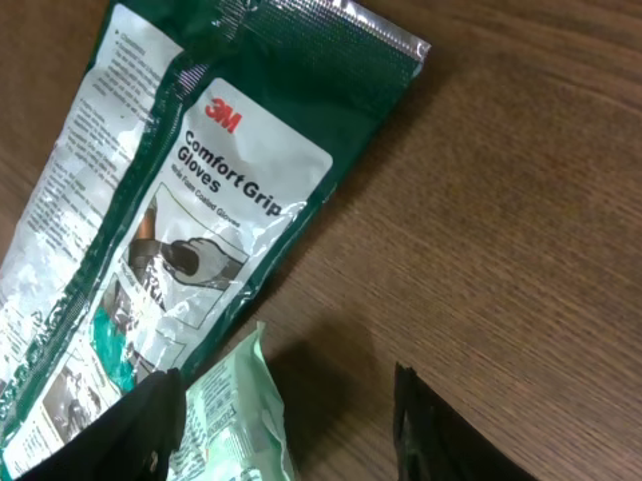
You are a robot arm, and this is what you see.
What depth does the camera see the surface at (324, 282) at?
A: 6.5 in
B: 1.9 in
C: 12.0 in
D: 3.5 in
A
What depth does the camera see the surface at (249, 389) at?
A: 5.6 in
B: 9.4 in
A
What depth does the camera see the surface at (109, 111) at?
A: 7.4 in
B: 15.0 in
A
